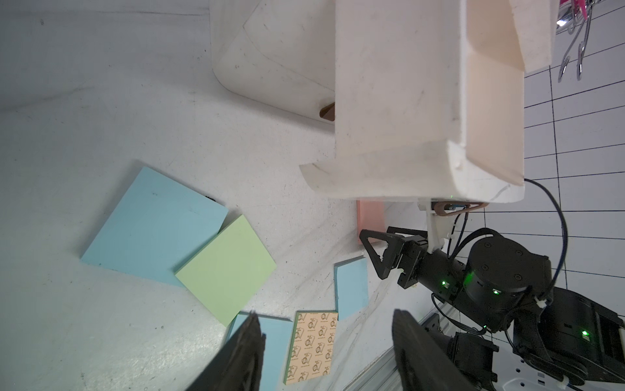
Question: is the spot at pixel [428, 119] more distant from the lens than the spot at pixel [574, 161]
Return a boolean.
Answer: false

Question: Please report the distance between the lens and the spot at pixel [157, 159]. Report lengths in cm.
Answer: roughly 19.3 centimeters

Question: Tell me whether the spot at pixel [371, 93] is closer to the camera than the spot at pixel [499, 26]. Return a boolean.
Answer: true

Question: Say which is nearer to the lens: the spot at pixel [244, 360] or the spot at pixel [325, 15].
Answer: the spot at pixel [244, 360]

